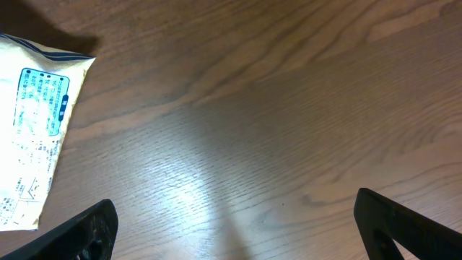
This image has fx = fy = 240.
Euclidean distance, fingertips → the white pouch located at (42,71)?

204 mm

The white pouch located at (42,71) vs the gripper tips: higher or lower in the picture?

higher

